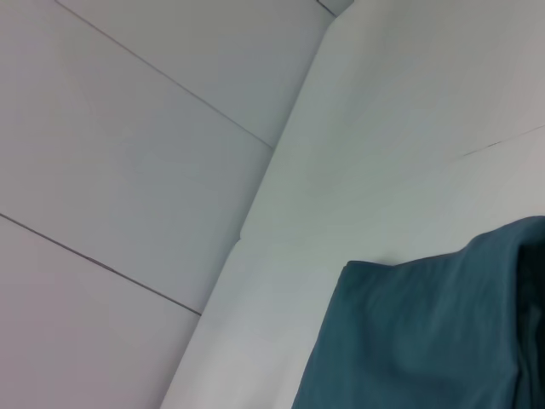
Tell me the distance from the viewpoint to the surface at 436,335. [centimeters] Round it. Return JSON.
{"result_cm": 40}

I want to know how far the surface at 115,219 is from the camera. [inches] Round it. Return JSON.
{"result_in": 36}

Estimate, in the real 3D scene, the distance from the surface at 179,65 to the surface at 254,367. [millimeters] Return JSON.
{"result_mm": 625}

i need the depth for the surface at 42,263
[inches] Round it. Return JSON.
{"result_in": 34}

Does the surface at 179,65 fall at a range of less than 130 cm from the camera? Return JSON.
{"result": true}

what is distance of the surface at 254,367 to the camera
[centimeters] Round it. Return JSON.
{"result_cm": 67}

